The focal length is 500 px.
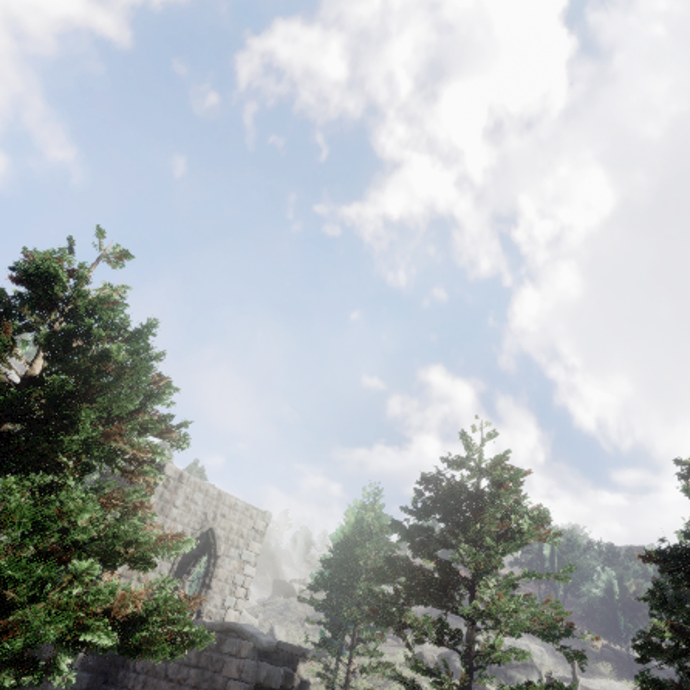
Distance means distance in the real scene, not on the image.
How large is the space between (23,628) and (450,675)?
11653 millimetres

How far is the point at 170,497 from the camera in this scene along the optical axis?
19682 millimetres

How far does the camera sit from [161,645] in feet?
20.0

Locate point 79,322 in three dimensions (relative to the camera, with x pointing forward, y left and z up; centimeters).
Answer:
(668, 334, 33)

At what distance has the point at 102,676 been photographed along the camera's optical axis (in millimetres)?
17141

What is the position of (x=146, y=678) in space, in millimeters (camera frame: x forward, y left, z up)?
(16150, 5648, -9568)

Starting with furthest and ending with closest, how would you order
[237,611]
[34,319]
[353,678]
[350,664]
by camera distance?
[353,678], [350,664], [237,611], [34,319]

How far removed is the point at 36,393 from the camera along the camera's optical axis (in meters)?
6.72

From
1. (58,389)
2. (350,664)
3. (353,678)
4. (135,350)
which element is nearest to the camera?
(58,389)

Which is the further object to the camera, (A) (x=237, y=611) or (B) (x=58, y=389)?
(A) (x=237, y=611)

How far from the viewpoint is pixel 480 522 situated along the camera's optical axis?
14.9 m

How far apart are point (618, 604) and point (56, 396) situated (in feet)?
230

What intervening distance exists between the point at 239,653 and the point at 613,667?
62.5 meters

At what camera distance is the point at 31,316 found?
7477 millimetres

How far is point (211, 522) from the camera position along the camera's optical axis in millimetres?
20856

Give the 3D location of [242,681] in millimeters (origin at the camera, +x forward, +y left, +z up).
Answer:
(14167, 2553, -8625)

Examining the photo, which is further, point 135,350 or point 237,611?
point 237,611

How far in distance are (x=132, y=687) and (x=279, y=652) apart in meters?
4.29

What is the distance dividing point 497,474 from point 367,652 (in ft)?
37.3

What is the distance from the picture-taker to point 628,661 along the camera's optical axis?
58.9m

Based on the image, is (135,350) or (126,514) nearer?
(135,350)

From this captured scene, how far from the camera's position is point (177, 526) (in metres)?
19.7

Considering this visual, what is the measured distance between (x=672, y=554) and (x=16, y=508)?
1072 centimetres
